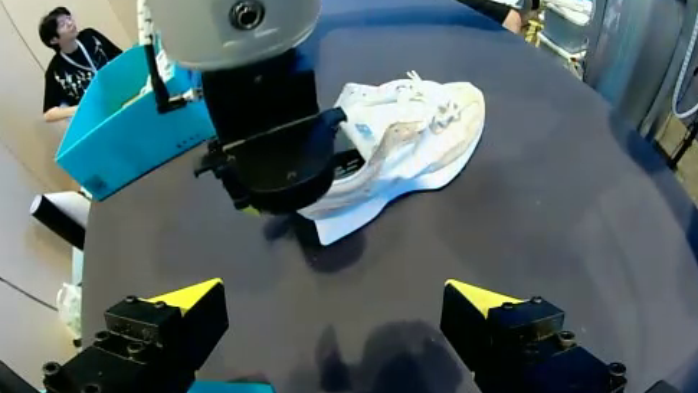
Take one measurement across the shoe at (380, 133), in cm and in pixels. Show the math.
True size: about 13.5 cm
Endpoints: (355, 84), (410, 192)
Apparent size = sqrt((410 - 355)^2 + (192 - 84)^2) = 121 px
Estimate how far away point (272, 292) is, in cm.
31.9
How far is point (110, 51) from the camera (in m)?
1.370
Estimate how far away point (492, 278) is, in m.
0.273
